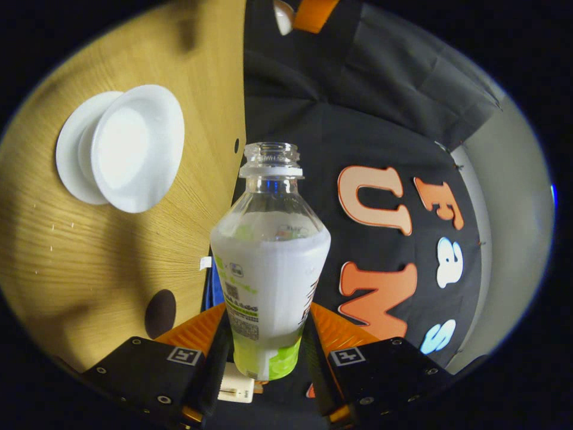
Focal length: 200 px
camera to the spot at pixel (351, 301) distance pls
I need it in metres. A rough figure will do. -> Estimated at 0.47m.
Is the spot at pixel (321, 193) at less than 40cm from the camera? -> no
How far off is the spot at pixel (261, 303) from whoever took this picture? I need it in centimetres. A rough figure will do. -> That's 8cm.
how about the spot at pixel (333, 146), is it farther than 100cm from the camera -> no
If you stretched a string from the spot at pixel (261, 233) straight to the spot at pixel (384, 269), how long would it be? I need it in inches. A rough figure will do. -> Looks like 22in.
